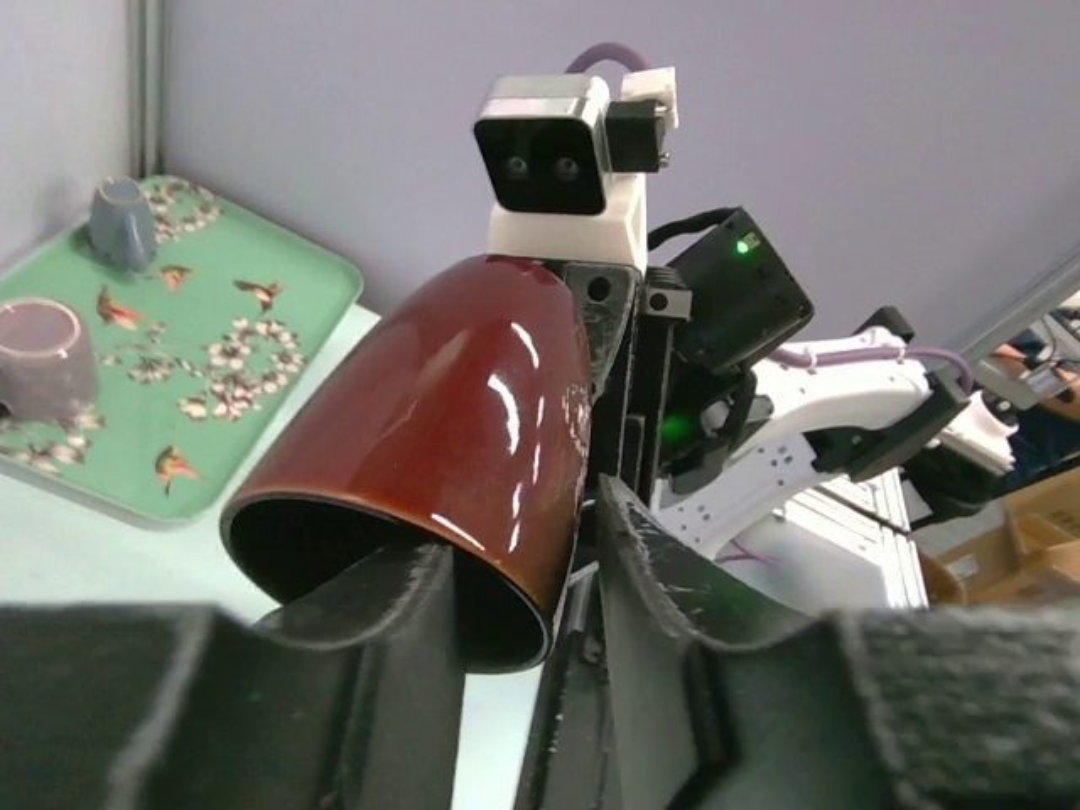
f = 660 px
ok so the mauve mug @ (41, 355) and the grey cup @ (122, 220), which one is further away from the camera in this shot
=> the grey cup
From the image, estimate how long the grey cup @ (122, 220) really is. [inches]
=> 4.1 inches
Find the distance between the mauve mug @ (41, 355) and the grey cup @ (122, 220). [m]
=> 0.218 metres
